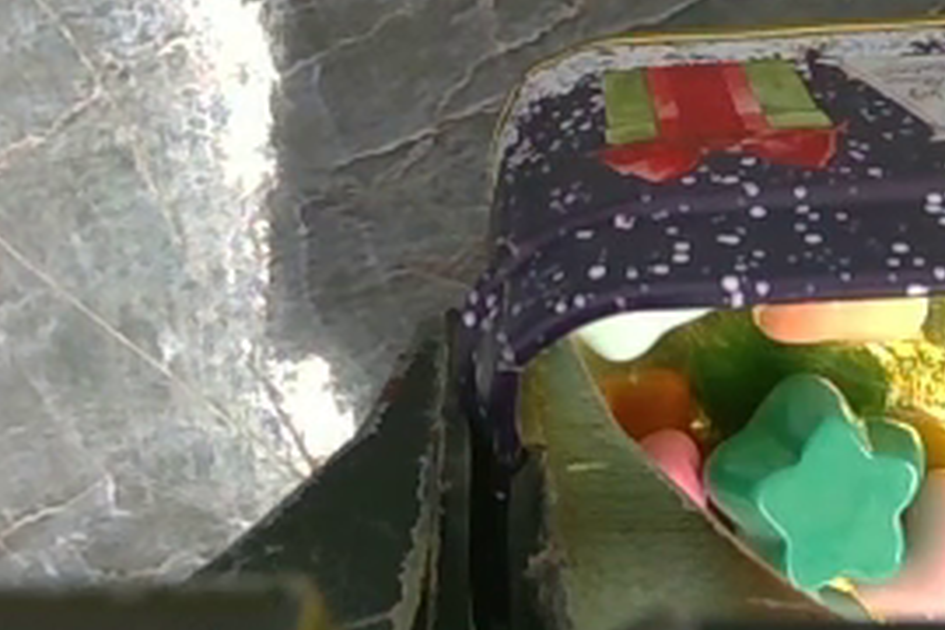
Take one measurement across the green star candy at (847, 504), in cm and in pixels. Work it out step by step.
Real span ≈ 2.4 cm
Opposite edges: (754, 416), (902, 555)
Apparent span = sqrt((902 - 754)^2 + (555 - 416)^2) = 203 px
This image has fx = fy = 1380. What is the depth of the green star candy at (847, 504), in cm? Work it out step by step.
Distance from the camera = focal length * real span / apparent span = 1380 * 2.4 / 203 = 16.3 cm
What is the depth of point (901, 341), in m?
0.170
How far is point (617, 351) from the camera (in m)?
0.168
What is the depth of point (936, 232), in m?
0.106
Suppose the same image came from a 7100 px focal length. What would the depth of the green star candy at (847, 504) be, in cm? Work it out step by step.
Distance from the camera = focal length * real span / apparent span = 7100 * 2.4 / 203 = 83.9 cm
